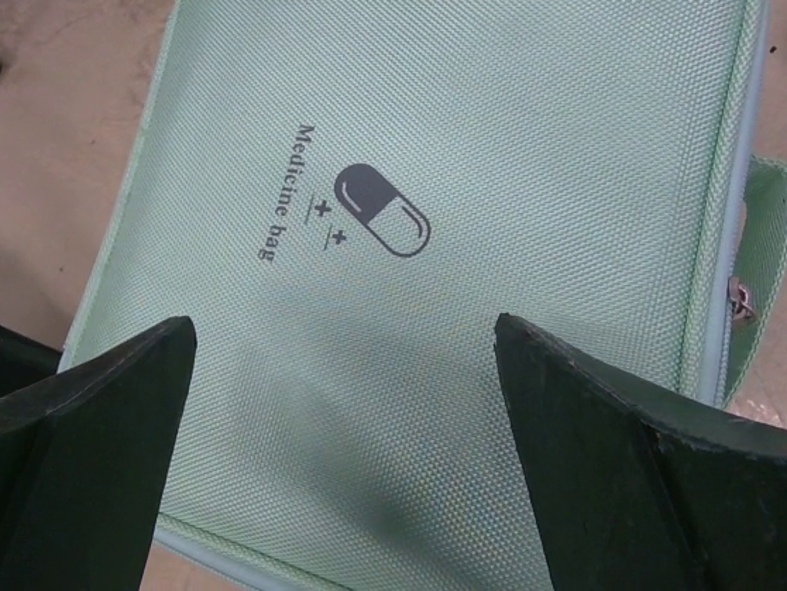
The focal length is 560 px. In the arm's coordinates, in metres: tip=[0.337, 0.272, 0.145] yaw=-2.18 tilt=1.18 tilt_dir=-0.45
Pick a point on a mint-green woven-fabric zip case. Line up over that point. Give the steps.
Mint-green woven-fabric zip case: pixel (425, 124)
Going straight down, the gripper lands at: (375, 341)
Error right in the picture ≈ 0.018 m
Error up in the picture ≈ 0.071 m
Picture right, in the arm's axes = (cos(yaw), sin(yaw)) = (cos(-2.18), sin(-2.18)) = (-0.572, -0.820)
Picture up, in the arm's axes = (-sin(yaw), cos(yaw)) = (0.820, -0.572)
Move = error right * picture right + error up * picture up = 0.018 * (-0.572, -0.820) + 0.071 * (0.820, -0.572) = (0.048, -0.055) m
Goal = tip + move = (0.337, 0.272) + (0.048, -0.055) = (0.385, 0.217) m
Distance to move = sqrt(0.048^2 + (-0.055)^2) = 0.073 m
Lined up to begin with (within 0.02 m)? 0.073 >= 0.02, so no
